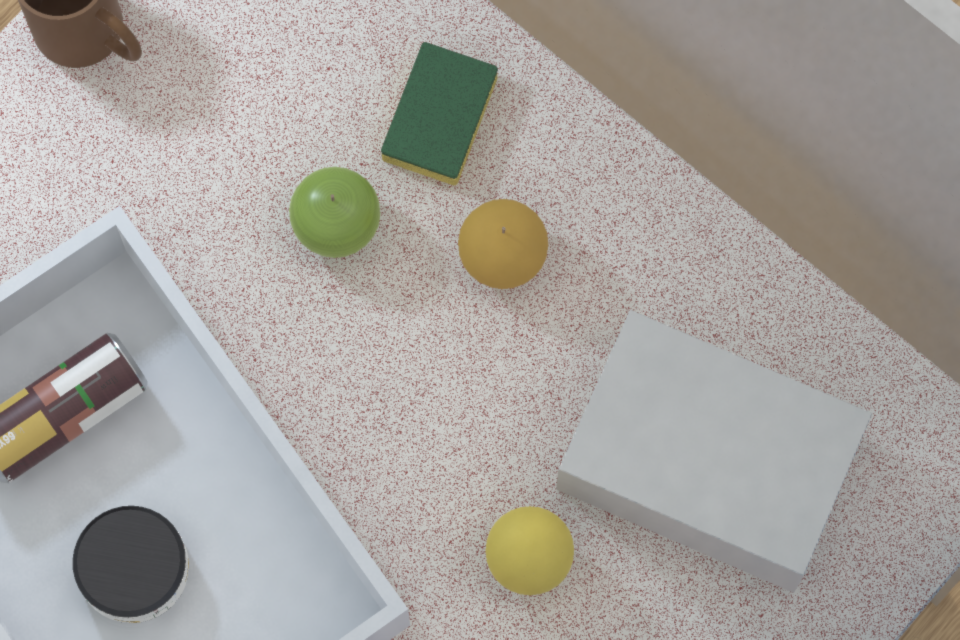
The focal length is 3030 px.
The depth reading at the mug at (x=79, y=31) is 2.3m.
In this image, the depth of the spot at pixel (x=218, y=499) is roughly 2.3m.
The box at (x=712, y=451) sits 2.2m from the camera.
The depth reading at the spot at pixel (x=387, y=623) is 2.2m.
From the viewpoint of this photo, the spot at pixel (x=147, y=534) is 2.3m away.
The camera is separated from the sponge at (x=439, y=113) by 2.4m.
